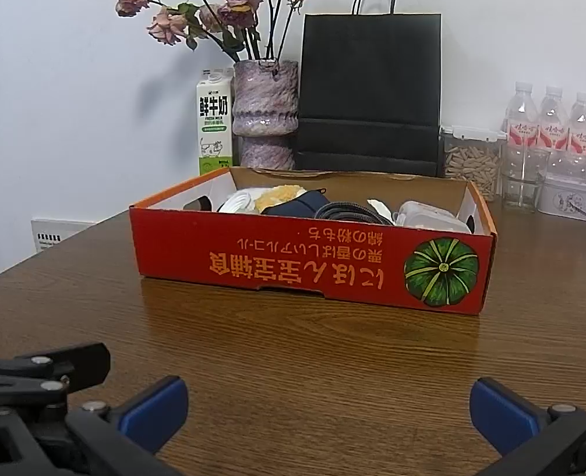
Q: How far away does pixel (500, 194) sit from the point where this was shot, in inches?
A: 27.8in
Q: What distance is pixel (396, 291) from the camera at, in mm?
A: 342mm
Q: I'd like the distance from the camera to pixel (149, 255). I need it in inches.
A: 16.1in
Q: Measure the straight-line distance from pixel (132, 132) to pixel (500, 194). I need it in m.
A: 0.879m
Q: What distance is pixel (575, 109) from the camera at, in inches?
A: 26.6in
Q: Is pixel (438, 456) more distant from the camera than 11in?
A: No
